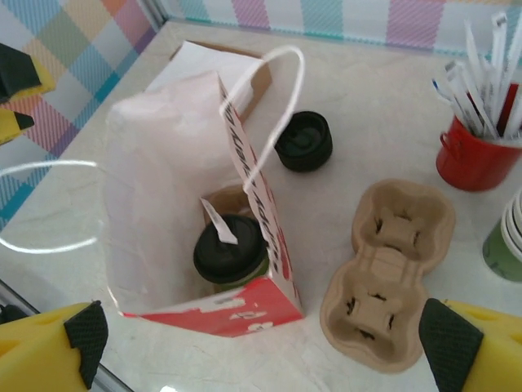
Operator: Closer to the gripper's fingertips: the takeout coffee at x=231, y=249 or the red-and-white paper bag at x=163, y=163?
Robot: the takeout coffee
Operator: Which one, the white paper strip at x=218, y=221 or the moulded cardboard cup holder at x=391, y=269, is farther from the gripper's fingertips?
Robot: the moulded cardboard cup holder
